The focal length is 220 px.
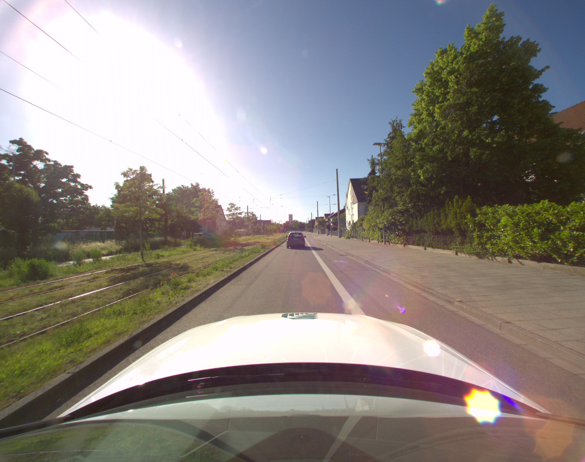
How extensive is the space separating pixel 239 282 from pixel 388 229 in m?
14.2

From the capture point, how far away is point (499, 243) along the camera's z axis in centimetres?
803

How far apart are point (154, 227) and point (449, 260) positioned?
4044 cm

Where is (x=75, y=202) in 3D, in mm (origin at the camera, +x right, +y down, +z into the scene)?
(-24521, -3021, 24228)

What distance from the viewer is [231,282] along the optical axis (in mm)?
6446

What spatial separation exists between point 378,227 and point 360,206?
2802cm

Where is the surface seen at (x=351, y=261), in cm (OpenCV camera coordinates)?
(273, 156, 1089)

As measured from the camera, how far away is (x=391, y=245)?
17.3 meters

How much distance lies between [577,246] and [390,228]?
34.0 ft

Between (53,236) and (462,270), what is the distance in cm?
3921

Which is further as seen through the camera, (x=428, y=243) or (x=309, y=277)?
(x=428, y=243)

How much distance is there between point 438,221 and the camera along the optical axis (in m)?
11.1

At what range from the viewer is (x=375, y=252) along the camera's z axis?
13.3 metres

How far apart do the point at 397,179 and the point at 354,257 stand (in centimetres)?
542

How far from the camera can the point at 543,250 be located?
654 centimetres

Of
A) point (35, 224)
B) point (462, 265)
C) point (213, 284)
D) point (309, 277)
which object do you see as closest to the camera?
point (213, 284)

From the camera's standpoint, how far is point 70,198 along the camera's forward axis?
24852 millimetres

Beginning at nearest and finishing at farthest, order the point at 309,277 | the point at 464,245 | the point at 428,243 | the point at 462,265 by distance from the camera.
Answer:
the point at 309,277, the point at 462,265, the point at 464,245, the point at 428,243

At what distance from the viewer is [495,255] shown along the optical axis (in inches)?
329

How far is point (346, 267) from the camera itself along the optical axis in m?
9.10

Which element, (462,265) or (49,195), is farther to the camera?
(49,195)

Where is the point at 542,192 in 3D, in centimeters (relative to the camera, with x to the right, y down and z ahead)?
(1222, -184, 1089)

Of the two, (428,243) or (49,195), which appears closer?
(428,243)
